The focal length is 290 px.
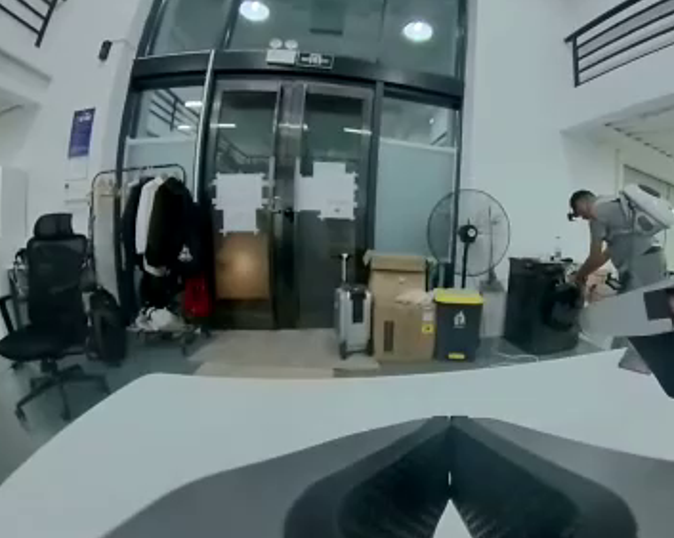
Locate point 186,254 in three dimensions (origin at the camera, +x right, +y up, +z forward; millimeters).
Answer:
(-1207, 113, 2364)

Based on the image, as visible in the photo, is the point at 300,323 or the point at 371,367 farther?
the point at 300,323

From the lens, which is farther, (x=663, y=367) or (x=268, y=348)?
(x=268, y=348)

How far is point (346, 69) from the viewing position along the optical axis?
2.619 meters

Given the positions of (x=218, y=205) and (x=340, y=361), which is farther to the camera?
(x=218, y=205)

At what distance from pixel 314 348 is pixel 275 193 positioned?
1464 mm

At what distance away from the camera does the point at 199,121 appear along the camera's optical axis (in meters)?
2.697

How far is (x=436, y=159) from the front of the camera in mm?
2805

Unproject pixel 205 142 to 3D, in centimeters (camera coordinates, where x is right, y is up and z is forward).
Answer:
(-131.1, 118.3, 275.0)

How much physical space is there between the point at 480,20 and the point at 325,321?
363.9cm

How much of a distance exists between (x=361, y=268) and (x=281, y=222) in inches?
34.84

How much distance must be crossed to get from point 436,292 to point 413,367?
2.036 feet

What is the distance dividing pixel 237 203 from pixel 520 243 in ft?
9.278

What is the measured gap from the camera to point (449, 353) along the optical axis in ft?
6.897

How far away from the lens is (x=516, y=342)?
7.449 feet

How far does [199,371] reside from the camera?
2.153 meters

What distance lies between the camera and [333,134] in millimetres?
2760

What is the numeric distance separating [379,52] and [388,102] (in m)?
0.608

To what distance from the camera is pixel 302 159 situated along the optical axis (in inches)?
110.02

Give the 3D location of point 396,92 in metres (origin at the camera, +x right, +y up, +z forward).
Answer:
(0.503, 1.836, 2.712)

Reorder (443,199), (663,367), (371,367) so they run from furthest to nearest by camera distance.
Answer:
(443,199) > (371,367) > (663,367)

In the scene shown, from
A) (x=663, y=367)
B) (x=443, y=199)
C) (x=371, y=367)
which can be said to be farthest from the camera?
(x=443, y=199)

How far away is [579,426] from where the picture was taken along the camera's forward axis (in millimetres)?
278
